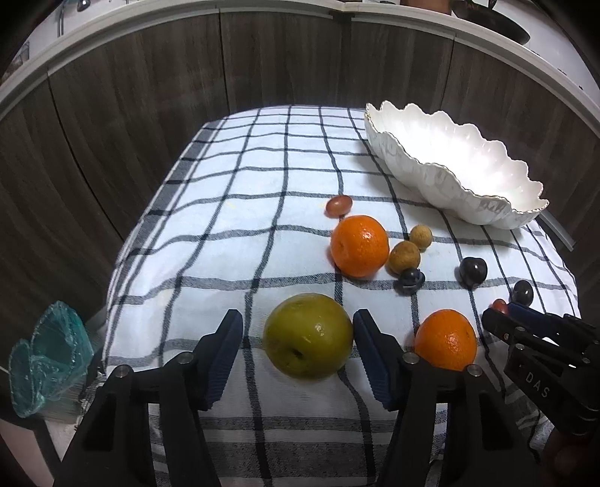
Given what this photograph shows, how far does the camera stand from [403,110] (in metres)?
0.302

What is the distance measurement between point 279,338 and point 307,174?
0.202 metres

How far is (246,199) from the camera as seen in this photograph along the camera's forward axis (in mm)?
223

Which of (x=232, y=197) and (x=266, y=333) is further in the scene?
(x=232, y=197)

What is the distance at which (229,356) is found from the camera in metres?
0.091

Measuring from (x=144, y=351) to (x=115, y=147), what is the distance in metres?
0.470

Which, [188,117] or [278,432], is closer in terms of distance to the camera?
[278,432]

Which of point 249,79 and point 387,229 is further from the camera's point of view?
point 249,79

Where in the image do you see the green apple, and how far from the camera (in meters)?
(308, 335), 0.098 meters

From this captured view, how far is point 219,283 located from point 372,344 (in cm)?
11.8

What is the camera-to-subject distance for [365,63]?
0.533 metres

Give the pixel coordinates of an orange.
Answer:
(446, 339)

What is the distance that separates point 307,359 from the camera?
3.85 inches

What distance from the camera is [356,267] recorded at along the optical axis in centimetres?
15.0

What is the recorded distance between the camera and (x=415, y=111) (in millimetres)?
303

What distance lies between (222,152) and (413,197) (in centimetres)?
25.6

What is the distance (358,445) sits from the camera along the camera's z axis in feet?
0.309

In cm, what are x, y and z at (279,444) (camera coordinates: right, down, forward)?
(-1.0, 10.7, 9.6)

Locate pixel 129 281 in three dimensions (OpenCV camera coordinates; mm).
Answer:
(-141, 22, 156)
